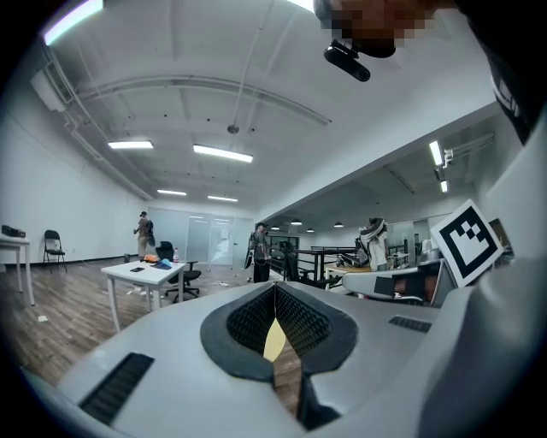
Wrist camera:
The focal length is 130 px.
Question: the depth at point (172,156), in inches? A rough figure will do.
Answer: roughly 131 inches

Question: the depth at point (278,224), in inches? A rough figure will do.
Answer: roughly 303 inches

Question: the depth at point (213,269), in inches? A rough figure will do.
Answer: roughly 177 inches

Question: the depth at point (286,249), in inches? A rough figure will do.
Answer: roughly 61 inches

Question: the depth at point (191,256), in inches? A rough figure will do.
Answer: roughly 194 inches

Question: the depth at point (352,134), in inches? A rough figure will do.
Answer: roughly 65 inches

